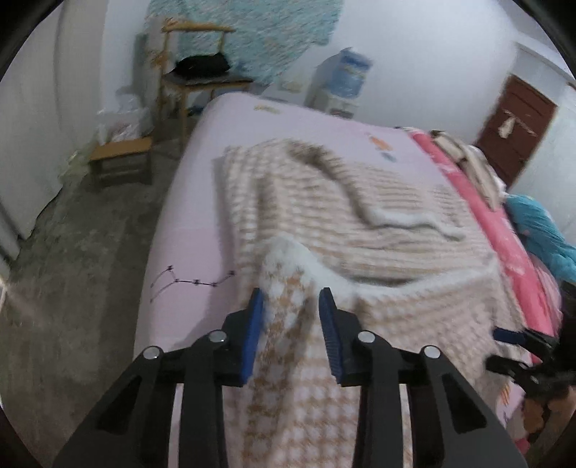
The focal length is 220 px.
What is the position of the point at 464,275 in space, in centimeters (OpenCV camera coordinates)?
(20.0, 3.8, 19.1)

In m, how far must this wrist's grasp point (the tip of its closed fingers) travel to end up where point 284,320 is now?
0.015

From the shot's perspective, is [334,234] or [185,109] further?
[185,109]

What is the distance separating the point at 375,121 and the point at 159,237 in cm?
192.6

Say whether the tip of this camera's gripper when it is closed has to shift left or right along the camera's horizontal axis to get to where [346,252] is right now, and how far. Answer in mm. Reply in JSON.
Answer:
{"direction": "right", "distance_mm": 49}

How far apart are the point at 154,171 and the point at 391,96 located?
1.793m

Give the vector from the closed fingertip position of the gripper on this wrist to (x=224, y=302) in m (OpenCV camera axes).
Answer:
(-0.047, 0.010, 0.025)

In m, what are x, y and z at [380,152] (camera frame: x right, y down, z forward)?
(0.212, -0.206, 0.449)

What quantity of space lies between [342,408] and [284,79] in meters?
1.794

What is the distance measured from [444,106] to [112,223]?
2.674 m

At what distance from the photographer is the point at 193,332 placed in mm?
136

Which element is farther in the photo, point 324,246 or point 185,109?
point 185,109

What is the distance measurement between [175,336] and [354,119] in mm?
1875

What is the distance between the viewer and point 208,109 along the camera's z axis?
1.291 feet

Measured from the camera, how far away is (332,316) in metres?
0.089

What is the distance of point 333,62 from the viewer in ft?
3.970

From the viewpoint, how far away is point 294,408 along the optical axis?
10.7cm

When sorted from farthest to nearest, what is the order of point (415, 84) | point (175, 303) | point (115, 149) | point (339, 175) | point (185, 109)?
point (415, 84), point (185, 109), point (115, 149), point (339, 175), point (175, 303)

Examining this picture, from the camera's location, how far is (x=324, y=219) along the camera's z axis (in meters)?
0.198

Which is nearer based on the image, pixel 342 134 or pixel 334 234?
pixel 334 234

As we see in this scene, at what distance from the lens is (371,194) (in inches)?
9.48

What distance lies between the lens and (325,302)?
0.333 ft

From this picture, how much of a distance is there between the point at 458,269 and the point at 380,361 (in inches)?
8.37

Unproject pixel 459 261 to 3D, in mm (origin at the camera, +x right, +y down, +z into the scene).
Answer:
(219, 25, 220)

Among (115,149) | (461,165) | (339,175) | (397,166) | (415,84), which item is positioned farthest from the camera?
(415,84)

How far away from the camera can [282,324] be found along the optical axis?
0.134 metres

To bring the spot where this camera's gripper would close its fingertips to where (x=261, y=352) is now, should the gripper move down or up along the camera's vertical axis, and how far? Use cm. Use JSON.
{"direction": "down", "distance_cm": 3.5}
